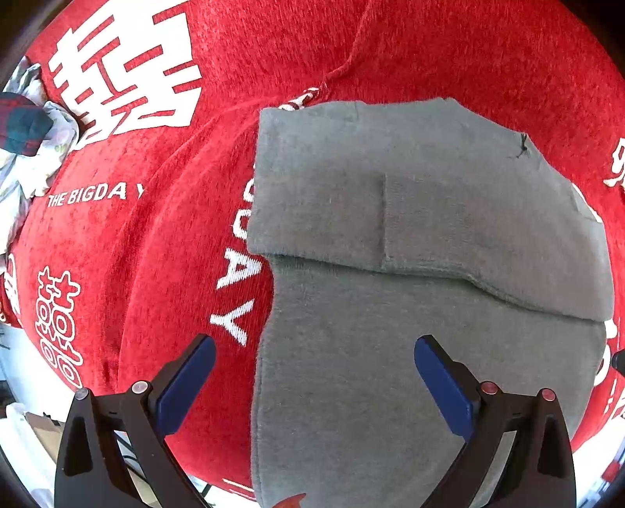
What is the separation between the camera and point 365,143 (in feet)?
0.592

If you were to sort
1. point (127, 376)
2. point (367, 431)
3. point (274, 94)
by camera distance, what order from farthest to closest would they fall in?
point (274, 94), point (127, 376), point (367, 431)

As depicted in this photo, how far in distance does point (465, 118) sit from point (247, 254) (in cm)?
27.8

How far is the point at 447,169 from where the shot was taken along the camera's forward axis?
17.4 cm

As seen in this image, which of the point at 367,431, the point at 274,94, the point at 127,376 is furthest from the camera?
the point at 274,94

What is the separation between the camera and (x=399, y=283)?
15.0 centimetres

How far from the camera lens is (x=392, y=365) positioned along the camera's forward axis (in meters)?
0.135

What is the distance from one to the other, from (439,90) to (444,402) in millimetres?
309

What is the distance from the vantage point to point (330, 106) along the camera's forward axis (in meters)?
0.200

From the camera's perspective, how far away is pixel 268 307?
0.162 meters

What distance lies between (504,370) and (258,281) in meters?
0.195

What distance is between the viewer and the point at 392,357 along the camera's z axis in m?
0.136

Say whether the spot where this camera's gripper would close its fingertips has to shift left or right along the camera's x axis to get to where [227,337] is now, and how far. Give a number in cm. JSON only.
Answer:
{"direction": "left", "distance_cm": 6.3}

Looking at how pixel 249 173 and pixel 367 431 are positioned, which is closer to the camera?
pixel 367 431

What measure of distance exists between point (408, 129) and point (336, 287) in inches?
6.51

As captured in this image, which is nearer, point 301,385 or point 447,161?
point 301,385

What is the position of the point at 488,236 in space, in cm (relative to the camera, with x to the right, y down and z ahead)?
(13.9, -2.4, 15.4)

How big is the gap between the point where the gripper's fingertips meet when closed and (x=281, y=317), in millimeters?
26

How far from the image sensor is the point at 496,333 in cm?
13.2

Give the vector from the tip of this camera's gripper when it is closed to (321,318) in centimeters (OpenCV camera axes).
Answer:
(0.4, -0.2, 1.5)

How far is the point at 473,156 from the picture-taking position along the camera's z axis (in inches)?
7.09

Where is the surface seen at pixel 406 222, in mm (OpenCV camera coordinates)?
(64, -30, 158)

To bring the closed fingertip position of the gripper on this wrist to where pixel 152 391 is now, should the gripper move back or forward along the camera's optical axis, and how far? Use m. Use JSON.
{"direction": "back", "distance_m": 0.072}

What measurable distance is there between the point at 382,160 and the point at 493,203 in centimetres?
10.7

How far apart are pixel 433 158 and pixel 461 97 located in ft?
0.453

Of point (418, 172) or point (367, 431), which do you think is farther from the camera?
point (418, 172)

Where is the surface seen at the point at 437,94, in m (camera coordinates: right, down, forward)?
(0.148, -0.206, 0.207)
